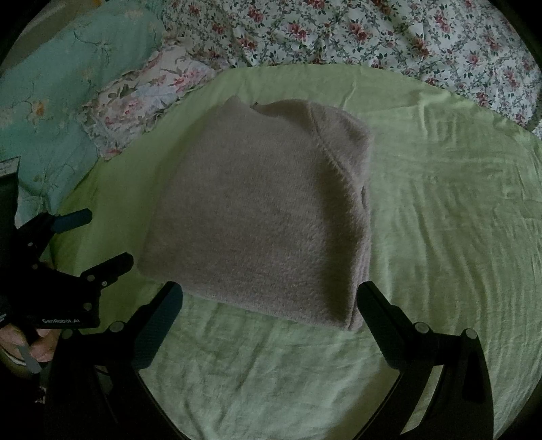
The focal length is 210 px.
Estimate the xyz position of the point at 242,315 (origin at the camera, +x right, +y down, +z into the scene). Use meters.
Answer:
(-0.024, 0.081, 0.174)

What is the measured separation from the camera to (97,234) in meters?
0.272

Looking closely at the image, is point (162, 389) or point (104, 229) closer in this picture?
point (162, 389)

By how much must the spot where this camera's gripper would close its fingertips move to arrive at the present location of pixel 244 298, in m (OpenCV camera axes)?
(-0.018, 0.013, 0.006)

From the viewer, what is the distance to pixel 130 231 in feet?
0.828

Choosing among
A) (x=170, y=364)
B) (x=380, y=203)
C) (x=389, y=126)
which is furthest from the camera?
(x=389, y=126)

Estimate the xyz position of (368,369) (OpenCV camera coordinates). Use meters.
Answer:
(0.082, 0.119, 0.127)

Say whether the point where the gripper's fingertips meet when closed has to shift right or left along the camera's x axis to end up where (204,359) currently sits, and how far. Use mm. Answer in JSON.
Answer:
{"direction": "left", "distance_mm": 60}

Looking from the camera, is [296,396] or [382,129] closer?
[296,396]

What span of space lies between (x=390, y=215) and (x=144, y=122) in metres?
0.558

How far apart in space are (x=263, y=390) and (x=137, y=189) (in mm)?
356

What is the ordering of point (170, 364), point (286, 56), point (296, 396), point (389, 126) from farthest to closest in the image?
1. point (286, 56)
2. point (389, 126)
3. point (170, 364)
4. point (296, 396)

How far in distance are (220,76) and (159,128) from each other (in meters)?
0.217

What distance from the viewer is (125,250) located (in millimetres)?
228

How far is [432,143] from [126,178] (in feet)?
1.806

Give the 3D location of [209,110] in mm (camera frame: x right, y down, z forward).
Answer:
(-120, -230, 359)

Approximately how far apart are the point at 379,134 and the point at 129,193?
0.423 meters

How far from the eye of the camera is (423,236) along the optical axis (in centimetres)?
17.2

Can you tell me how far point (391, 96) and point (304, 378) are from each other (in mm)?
424

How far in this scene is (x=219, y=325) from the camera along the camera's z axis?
0.172 meters

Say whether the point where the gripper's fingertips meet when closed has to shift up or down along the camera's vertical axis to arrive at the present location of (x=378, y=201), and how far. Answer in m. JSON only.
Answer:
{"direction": "up", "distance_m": 0.062}

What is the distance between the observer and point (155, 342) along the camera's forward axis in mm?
67

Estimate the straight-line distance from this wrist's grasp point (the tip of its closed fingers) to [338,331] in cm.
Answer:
8.1

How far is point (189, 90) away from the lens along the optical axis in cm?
43.5

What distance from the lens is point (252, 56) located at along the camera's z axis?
400 mm

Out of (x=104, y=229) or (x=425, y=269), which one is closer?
(x=425, y=269)

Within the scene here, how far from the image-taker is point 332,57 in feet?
1.100
